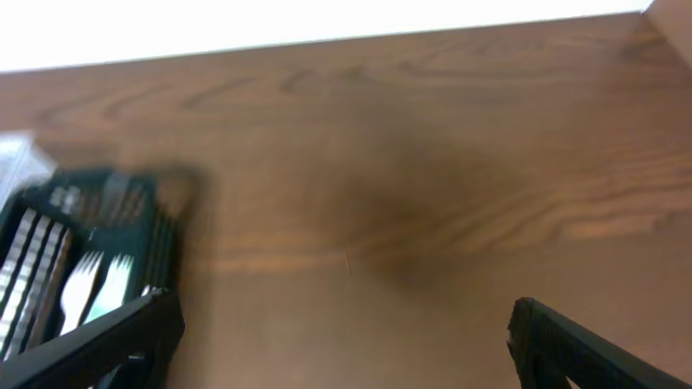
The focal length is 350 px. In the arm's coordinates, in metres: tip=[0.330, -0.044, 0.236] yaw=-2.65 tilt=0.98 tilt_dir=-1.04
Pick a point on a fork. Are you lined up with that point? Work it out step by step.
Fork: at (80, 281)
Where the gripper would land if lowered straight down: (361, 379)
Offset right in the image ~ -0.273 m
Offset up in the image ~ 0.083 m
Image right, in the arm's axes = (cos(yaw), sin(yaw)) = (cos(-2.65), sin(-2.65)) = (-0.882, -0.472)
Image up, in the arm's axes = (-sin(yaw), cos(yaw)) = (0.472, -0.882)
Move = offset right * image right + offset up * image up = -0.273 * (-0.882, -0.472) + 0.083 * (0.472, -0.882) = (0.280, 0.056) m
Goal = tip + move = (0.330, -0.044) + (0.280, 0.056) = (0.610, 0.012) m
Distance to move = sqrt(0.280**2 + 0.056**2) = 0.286 m
Lined up (within 0.02 m)? 0.286 >= 0.02, so no
